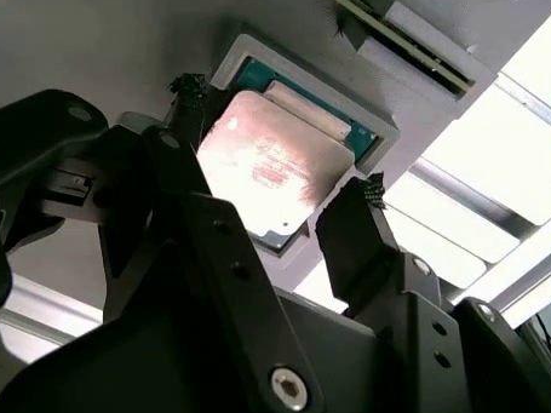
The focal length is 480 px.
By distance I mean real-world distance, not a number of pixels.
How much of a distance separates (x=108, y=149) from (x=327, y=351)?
2.40 inches

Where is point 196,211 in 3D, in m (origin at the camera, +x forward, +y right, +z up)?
(0.088, -0.015, -0.001)

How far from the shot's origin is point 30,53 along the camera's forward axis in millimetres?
139

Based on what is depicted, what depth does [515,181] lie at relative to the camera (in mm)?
182

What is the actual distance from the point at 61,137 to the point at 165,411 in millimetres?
57

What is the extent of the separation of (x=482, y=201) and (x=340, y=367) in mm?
130

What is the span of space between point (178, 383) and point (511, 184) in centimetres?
15.8

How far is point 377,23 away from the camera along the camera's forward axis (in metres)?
0.115

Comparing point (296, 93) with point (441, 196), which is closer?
point (296, 93)

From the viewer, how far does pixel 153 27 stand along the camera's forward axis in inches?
5.39

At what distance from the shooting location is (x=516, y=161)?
17.7 centimetres

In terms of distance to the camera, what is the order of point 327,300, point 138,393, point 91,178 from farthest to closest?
point 327,300 > point 91,178 > point 138,393

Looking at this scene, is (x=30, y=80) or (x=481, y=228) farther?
(x=481, y=228)

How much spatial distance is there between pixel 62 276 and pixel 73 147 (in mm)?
117

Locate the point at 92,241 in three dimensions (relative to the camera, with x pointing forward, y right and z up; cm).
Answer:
(18.2, -7.1, -1.4)

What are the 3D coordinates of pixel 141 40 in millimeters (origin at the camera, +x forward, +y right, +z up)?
(139, -40, 50)

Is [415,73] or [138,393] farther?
[415,73]

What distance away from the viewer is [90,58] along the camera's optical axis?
0.141 meters

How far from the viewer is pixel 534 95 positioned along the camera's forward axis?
0.162m

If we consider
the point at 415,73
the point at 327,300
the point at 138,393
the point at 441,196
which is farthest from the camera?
the point at 327,300

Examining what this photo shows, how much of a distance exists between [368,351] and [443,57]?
0.076 meters

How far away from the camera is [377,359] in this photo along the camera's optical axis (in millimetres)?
88

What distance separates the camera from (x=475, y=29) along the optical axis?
0.142 metres
